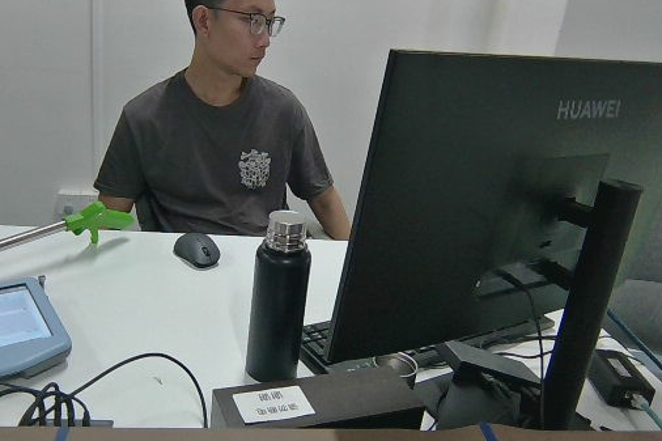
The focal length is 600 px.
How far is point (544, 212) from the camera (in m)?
0.659
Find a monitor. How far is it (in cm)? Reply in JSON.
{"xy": [489, 144], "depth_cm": 57.5}
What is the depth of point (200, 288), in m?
1.018
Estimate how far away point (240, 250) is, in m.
1.171
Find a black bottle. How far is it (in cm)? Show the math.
Position in the image: (283, 258)
Endpoints: (253, 294), (305, 299)
Apparent span = √((305 − 253)² + (299 − 294)²) = 52 px
Real span ≈ 6.6 cm
Depth = focal length × real span / apparent span = 600 × 6.6 / 52 = 76.2 cm
